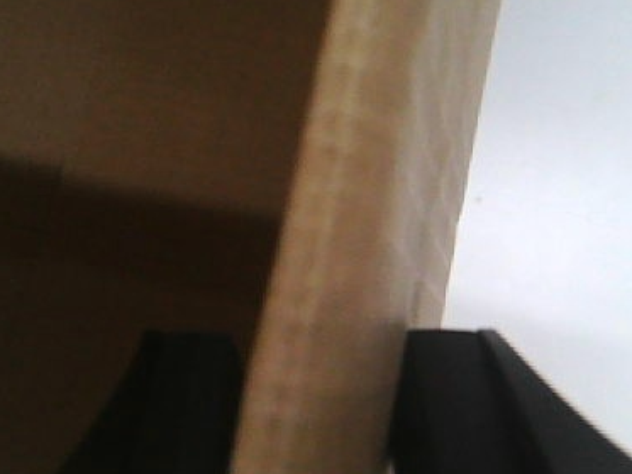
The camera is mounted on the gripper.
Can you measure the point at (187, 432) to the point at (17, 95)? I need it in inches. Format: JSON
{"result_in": 11.8}
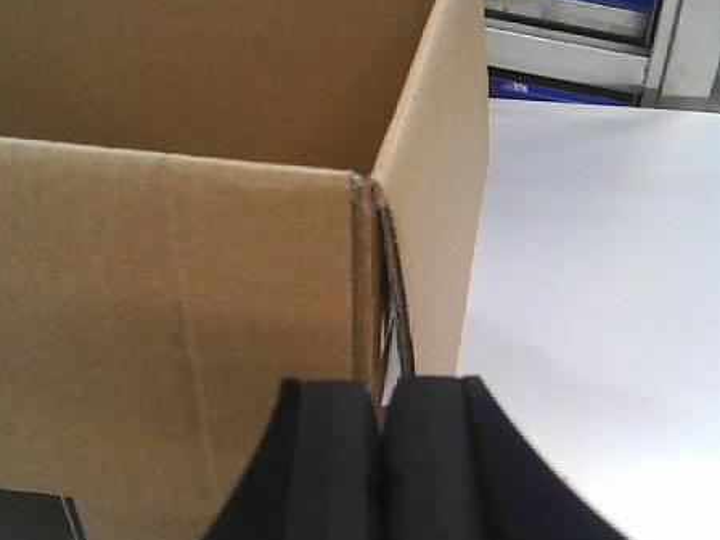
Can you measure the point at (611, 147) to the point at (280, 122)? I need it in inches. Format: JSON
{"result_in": 15.2}
